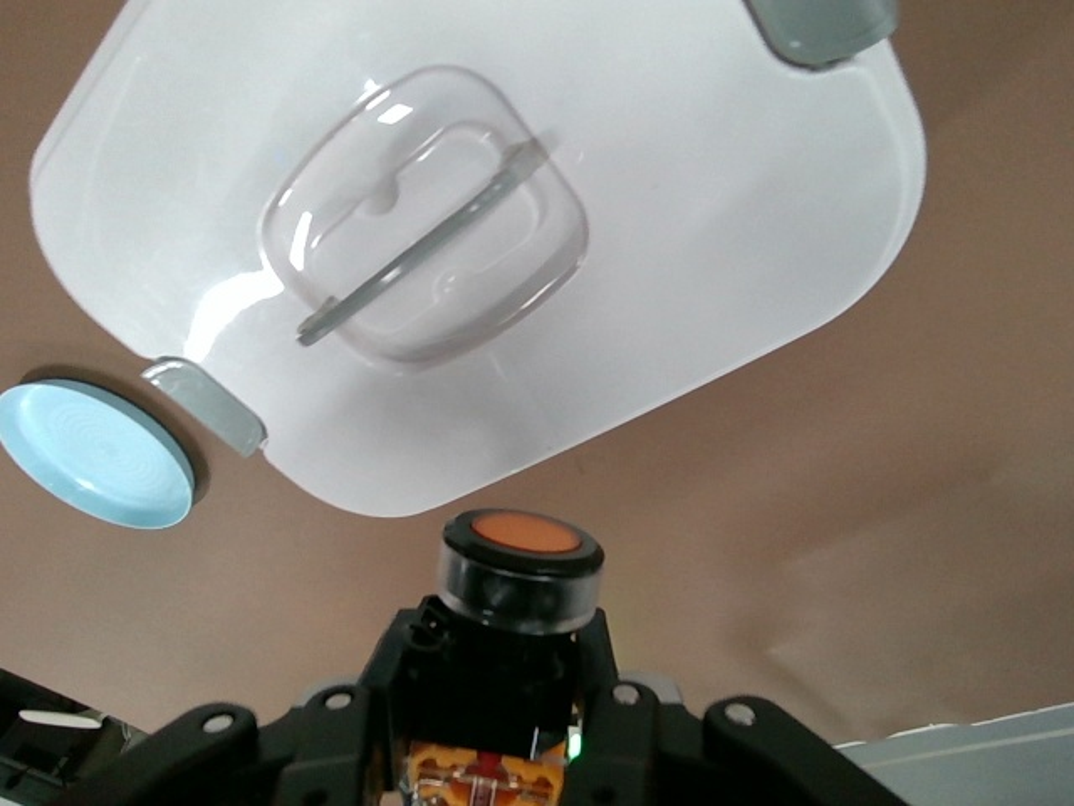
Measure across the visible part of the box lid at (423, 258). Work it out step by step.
Physical span ~ 34.7 cm
Endpoints: (47, 258), (893, 258)
Span in the image = 893 - 47 = 846 px
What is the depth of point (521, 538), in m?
0.137
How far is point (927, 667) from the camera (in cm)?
62.0
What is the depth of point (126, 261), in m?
0.280
